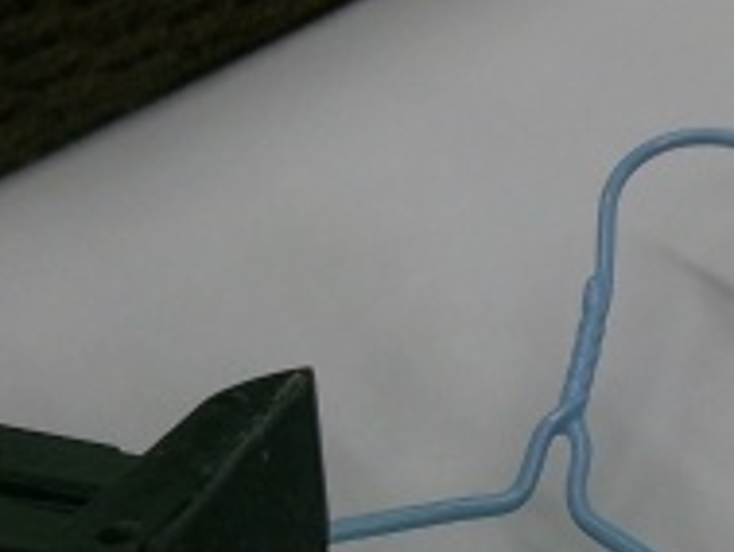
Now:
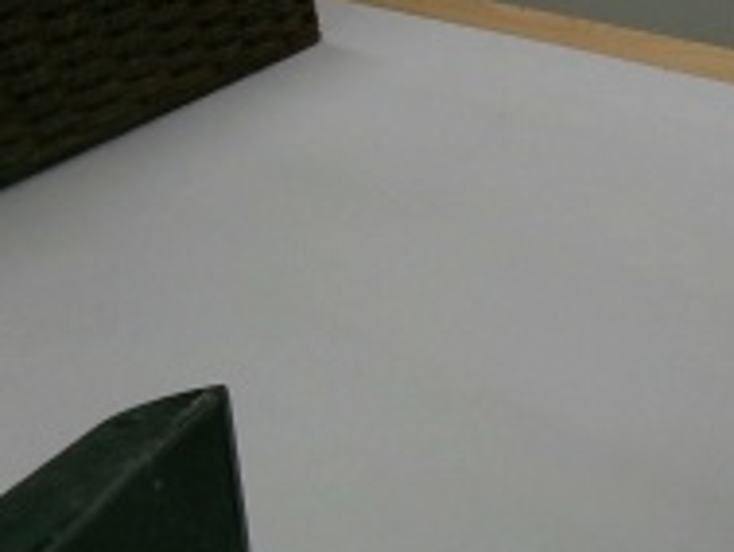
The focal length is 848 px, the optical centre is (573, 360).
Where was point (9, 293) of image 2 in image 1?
[272, 207]
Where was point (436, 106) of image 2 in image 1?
out of view
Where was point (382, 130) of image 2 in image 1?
out of view
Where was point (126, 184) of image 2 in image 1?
[405, 55]
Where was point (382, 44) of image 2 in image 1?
out of view
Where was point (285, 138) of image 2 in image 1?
out of view
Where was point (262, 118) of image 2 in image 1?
out of view
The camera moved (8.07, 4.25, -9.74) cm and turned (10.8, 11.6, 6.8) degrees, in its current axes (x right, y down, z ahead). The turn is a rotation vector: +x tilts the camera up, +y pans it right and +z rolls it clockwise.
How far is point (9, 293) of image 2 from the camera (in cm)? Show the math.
Match in image 1: (272, 207)
Lens distortion: small
Corrected for the turn = (272, 207) rotated by (-10.8, -11.6, -6.8) degrees = (58, 412)
Disparity in y = 412 - 293 = 119 px
Pixels from centre = 412 - 360 = 52 px
Depth = (focal length * move down - pixels from centre * move ahead) / disparity = (848 * 4.25 - 52 * (-9.74)) / 119 = (3604 - (-506.48)) / 119 = 4110.48 / 119 = 34.5 cm
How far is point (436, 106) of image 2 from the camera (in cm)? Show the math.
Match in image 1: out of view, so can't triangulate
Depth ~ 46.1 cm
